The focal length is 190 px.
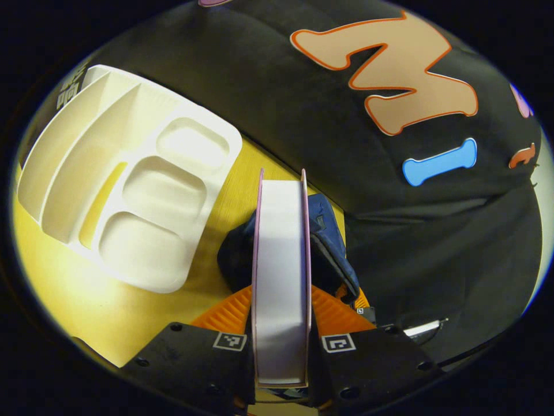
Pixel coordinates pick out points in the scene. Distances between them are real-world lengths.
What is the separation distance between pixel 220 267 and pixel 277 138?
378mm

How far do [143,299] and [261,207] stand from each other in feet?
1.015

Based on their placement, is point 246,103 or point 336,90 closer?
point 336,90

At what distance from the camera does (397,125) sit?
30.5 cm

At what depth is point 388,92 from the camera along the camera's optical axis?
234 mm

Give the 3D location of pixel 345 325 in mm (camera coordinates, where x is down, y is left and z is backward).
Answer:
(73, -37, -78)

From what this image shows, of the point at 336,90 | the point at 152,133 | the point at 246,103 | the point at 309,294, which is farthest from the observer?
the point at 246,103

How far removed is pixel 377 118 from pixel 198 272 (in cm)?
52.2

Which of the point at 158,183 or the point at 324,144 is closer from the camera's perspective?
the point at 158,183

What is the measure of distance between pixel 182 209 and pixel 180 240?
0.039m

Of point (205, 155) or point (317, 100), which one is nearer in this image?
point (205, 155)

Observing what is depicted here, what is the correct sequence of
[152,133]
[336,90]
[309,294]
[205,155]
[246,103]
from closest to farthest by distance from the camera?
[309,294] → [152,133] → [205,155] → [336,90] → [246,103]

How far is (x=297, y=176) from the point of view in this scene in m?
0.635

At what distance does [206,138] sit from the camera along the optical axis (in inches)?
8.45

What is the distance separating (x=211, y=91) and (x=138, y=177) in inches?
12.28

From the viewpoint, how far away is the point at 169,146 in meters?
0.183

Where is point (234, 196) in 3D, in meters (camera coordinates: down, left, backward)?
(-0.031, 0.103, -0.440)

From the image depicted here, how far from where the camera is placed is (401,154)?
0.385 m

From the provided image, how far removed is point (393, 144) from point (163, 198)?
478 mm

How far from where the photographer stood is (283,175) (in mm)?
587

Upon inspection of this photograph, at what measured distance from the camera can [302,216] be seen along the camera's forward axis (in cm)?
13.4

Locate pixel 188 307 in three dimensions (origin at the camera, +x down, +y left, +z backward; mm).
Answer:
(222, 179, -287)

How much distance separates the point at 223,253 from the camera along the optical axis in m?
0.367
